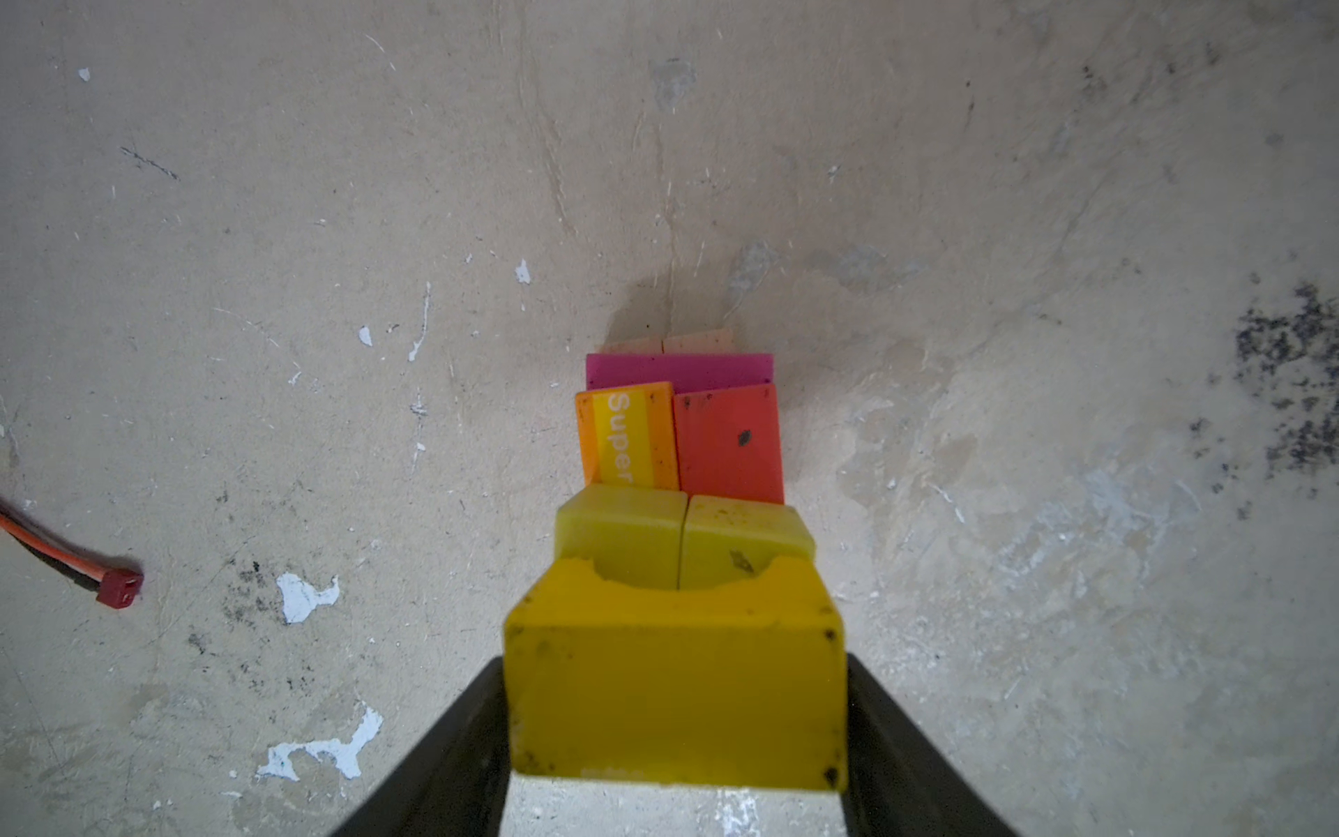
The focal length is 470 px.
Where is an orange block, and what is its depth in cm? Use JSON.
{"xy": [625, 420], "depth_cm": 13.7}
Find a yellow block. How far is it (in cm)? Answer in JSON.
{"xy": [736, 533], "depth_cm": 10.6}
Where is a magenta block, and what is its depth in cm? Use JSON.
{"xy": [699, 373], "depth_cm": 14.7}
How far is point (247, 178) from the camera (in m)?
0.195
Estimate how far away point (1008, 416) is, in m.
0.166
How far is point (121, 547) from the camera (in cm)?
21.4
